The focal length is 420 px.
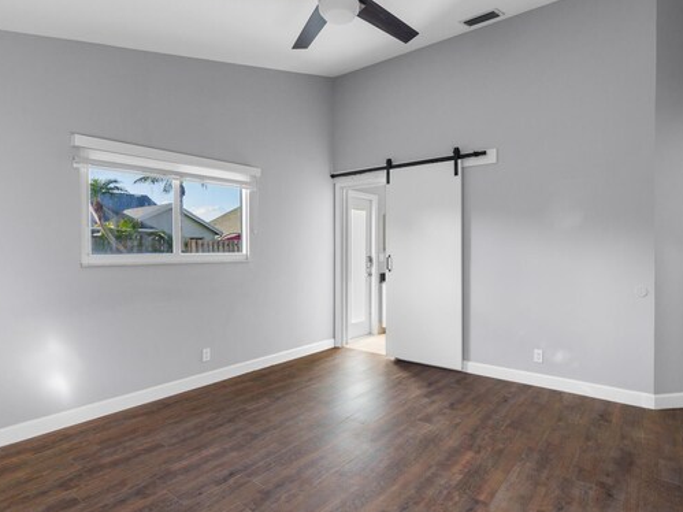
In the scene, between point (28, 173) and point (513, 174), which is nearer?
point (28, 173)

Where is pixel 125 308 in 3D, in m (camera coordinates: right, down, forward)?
(-1.77, 0.43, 3.55)

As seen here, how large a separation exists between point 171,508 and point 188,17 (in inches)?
127

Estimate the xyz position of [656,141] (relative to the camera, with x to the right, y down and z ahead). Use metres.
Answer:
(2.50, -0.91, 3.20)

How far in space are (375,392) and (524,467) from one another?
5.04 ft

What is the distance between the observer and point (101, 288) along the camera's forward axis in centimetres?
341

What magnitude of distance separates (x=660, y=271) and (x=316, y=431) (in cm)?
296

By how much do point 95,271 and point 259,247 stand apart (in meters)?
1.60

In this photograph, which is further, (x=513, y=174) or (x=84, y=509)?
(x=513, y=174)

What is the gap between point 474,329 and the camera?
4203 millimetres

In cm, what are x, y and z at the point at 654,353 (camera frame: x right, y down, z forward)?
(251, 78, 323)

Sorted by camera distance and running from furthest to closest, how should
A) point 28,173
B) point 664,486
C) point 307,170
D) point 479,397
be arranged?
point 307,170
point 479,397
point 28,173
point 664,486

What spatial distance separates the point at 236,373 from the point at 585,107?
4.10 m

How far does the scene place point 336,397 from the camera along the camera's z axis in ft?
12.0

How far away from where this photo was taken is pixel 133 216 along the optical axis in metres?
3.68

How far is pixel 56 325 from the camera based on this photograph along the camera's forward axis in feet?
10.4

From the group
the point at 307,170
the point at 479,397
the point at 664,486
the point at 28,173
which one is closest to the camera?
the point at 664,486

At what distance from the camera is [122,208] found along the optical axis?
3.61 m

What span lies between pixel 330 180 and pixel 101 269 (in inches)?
112

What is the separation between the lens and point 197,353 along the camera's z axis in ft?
13.2

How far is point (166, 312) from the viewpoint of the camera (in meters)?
3.81

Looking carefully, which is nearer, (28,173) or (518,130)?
(28,173)

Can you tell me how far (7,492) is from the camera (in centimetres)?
241
